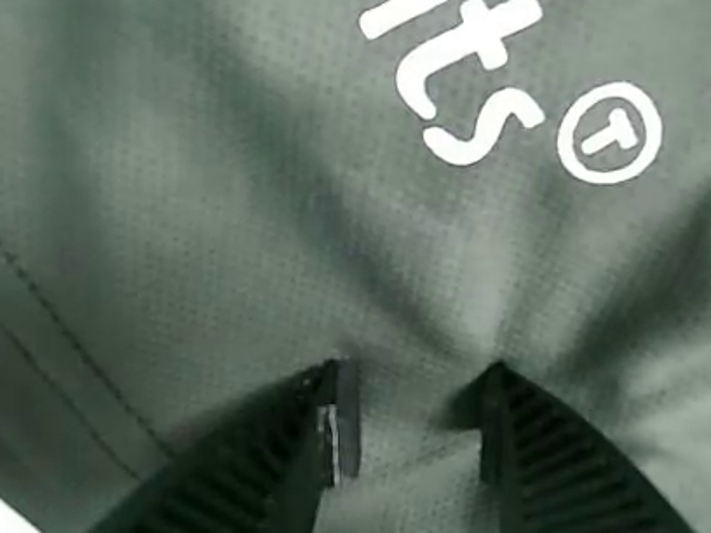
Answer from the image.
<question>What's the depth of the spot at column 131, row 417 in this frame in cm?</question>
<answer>12.5 cm.</answer>
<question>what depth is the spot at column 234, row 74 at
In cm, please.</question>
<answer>10.3 cm.</answer>
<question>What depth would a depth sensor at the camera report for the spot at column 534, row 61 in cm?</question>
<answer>10.4 cm.</answer>
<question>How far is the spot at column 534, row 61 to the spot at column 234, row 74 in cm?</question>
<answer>3.9 cm.</answer>
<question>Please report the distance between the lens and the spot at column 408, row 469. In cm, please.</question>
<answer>13.3 cm.</answer>
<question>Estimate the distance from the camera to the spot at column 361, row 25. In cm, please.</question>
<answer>10.1 cm.</answer>
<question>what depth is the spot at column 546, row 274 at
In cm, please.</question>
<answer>11.9 cm.</answer>
